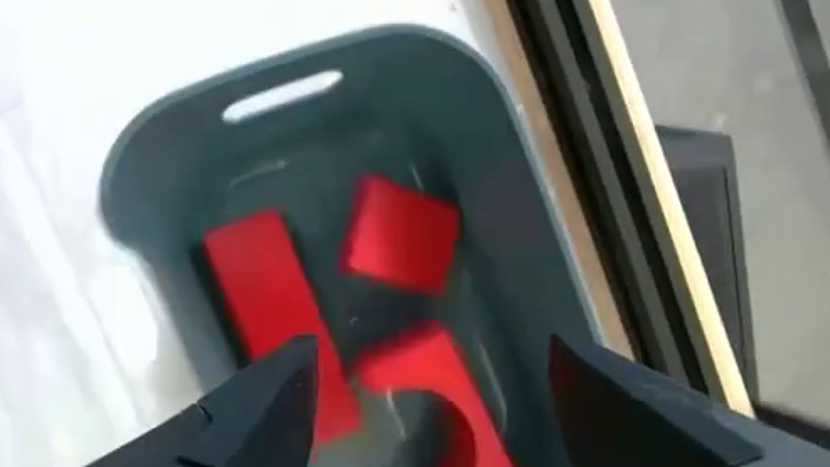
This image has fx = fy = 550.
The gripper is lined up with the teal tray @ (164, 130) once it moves 65 millimeters to the left and 41 millimeters up.
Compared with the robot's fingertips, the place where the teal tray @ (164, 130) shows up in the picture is higher.
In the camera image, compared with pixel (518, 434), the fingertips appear higher.
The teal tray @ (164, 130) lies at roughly 128 millimeters from the camera.
